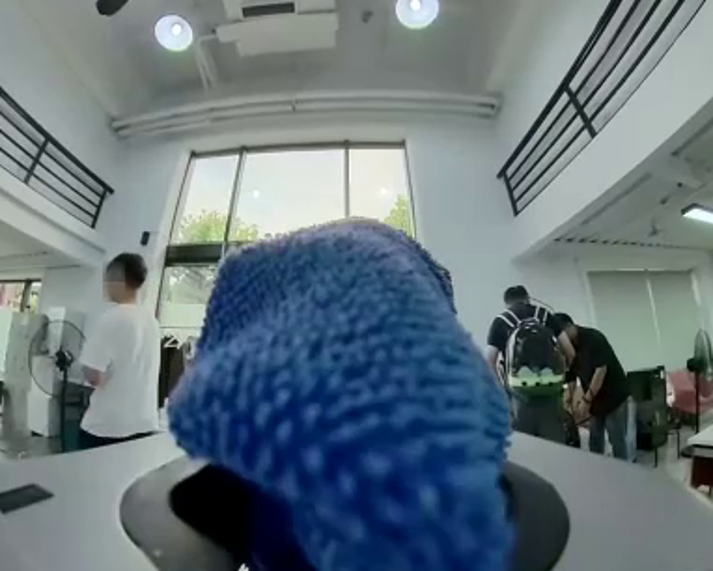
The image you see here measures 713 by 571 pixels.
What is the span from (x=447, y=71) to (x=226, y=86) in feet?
12.002

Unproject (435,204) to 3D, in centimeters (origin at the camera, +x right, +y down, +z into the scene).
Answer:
(102.7, -104.2, 349.3)

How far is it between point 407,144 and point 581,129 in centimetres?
229.9

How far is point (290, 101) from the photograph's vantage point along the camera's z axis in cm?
349.5

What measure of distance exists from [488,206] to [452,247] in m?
0.841

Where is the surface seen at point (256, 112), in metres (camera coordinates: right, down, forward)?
(-1.441, -2.519, 3.564)

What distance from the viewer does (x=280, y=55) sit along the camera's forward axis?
3551 mm

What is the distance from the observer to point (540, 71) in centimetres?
244.5

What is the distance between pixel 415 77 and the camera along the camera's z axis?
3.894 m

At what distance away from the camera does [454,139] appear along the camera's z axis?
3.817 meters

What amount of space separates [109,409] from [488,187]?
4385 mm

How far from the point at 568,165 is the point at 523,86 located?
1.562 meters

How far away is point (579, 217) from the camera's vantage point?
2197 millimetres

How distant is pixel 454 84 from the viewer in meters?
3.885

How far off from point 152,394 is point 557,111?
417.4 centimetres

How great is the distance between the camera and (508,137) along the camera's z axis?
337.9 cm

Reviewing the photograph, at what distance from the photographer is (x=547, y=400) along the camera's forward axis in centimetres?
127.7

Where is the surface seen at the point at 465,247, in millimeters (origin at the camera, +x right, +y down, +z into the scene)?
(1341, -464, 3330)
